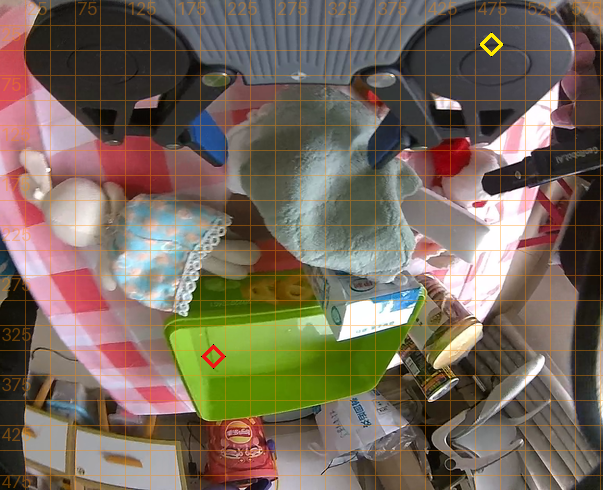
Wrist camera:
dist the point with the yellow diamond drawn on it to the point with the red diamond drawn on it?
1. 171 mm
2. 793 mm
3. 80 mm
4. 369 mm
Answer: 4. 369 mm
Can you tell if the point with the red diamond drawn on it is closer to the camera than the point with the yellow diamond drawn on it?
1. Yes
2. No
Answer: 2. No
